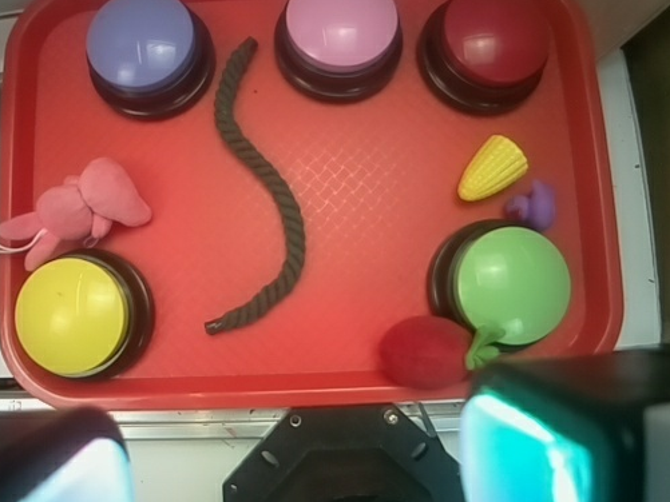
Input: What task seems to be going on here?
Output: Handling objects on a tray with a gripper
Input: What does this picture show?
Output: A red tray seen from above holds five colorful push buttons, a dark piece of rope and several small toys, with parts of a gripper at the bottom edge.
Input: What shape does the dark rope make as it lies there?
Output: It lies in a curvy S-like shape.
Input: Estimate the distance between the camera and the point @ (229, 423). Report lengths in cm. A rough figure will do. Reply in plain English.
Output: Estimated at 28 cm.
